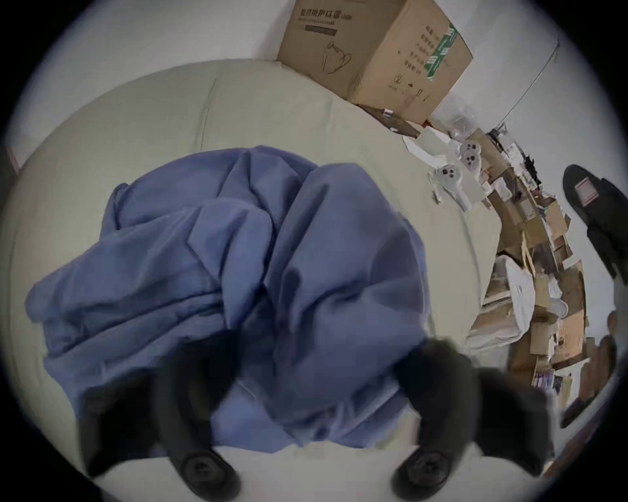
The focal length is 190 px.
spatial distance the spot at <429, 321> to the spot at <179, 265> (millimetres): 245
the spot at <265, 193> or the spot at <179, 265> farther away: spot at <265, 193>
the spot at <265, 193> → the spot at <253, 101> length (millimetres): 289
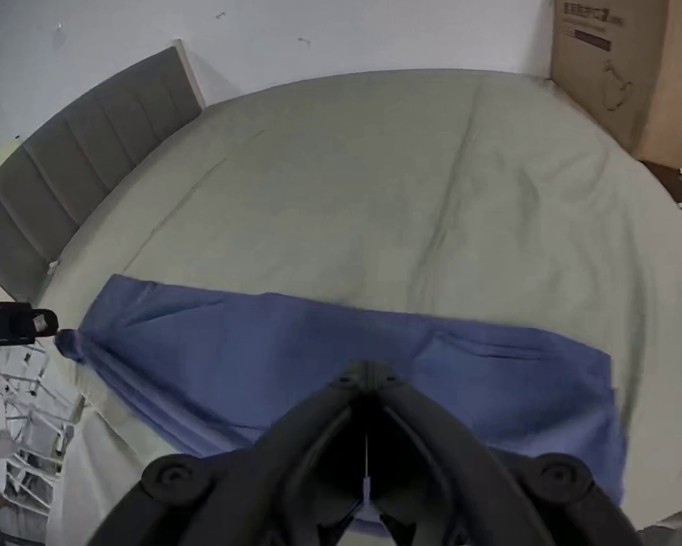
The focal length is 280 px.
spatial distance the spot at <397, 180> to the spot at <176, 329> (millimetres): 353
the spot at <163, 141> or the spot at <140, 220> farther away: spot at <163, 141>
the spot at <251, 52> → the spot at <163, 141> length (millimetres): 509
